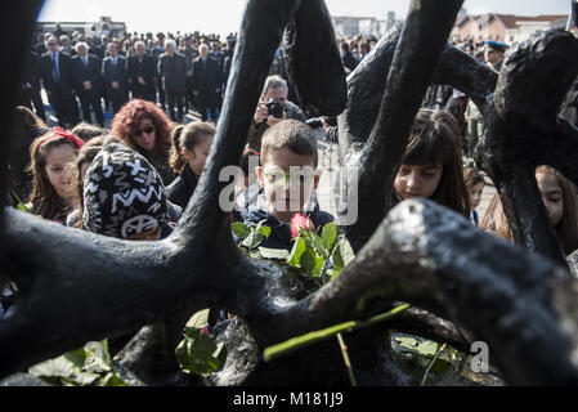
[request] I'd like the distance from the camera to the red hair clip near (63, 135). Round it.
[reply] 2.17 m from the camera.
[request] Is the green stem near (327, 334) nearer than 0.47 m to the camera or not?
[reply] No
